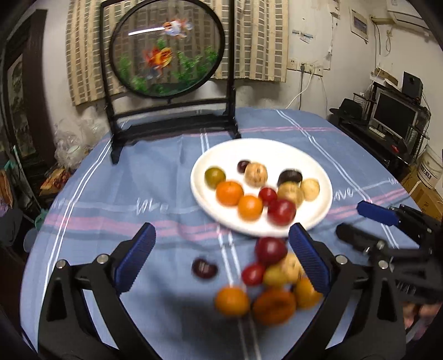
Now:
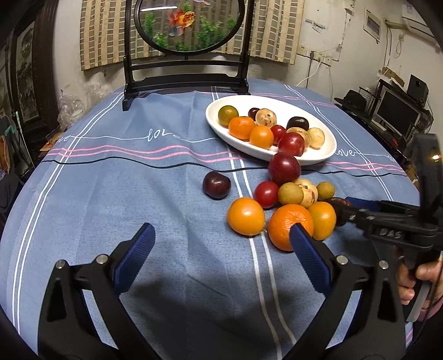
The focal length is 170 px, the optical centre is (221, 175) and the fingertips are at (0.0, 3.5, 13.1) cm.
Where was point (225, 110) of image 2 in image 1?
[211, 174]
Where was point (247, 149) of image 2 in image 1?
[235, 227]
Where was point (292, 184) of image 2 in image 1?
[278, 267]
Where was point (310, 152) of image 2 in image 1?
[304, 207]
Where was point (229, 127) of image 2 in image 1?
[216, 194]
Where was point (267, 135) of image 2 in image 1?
[255, 206]
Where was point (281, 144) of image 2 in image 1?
[271, 212]
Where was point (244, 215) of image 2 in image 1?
[230, 302]
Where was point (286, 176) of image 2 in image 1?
[273, 259]
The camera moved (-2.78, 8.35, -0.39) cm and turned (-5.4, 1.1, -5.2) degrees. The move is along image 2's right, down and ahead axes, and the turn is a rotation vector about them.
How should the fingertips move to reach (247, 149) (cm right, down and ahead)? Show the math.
Match in image 1: (235, 227)
Lens distortion: small
Without the rotation = (235, 227) rotated by (5.4, -1.1, 5.2) degrees = (227, 211)
Disparity in y = 211 - 149 = 62 px
Pixels from centre = 211 - 175 = 36 px
Depth = (focal length * move down - pixels from centre * move ahead) / disparity = (170 * 8.35 - 36 * (-0.39)) / 62 = (1419.5 - (-14.04)) / 62 = 1433.54 / 62 = 23.1 cm
Right of the camera = (x - centre x) * depth / focal length = (247 - 221) * 23.1 / 170 = 3.5 cm
Down from the camera = (y - centre y) * depth / focal length = (149 - 175) * 23.1 / 170 = -3.5 cm
From the fingertips = (right, down, depth) - fingertips = (3.5, -3.5, 23.1) - (0.0, 3.5, 13.1) = (3.5, -7.0, 10.0) cm
Is that point where the fingertips would close? no
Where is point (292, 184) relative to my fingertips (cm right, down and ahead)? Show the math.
Match in image 1: (278, 267)
Lens distortion: too large to triangulate
Depth by eye ≈ 16.8 cm
Right of the camera ≈ 7.5 cm
Down from the camera ≈ 1.0 cm
From the fingertips = (right, down, depth) - fingertips = (7.5, 1.0, 16.8) - (0.0, 3.5, 13.1) = (7.5, -2.5, 3.7) cm
Is that point where the fingertips would close? no
